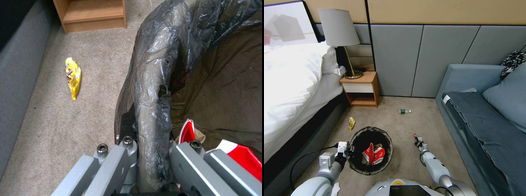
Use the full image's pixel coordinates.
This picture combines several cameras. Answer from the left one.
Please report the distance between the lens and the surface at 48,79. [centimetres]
67.3
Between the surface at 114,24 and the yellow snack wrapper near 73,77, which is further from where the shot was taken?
surface at 114,24
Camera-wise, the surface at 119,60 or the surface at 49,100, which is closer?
surface at 49,100
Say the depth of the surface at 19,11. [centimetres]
58.3
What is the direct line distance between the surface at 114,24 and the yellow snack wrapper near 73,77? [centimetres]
38.8
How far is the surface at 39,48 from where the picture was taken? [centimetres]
73.5
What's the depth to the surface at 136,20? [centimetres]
88.7
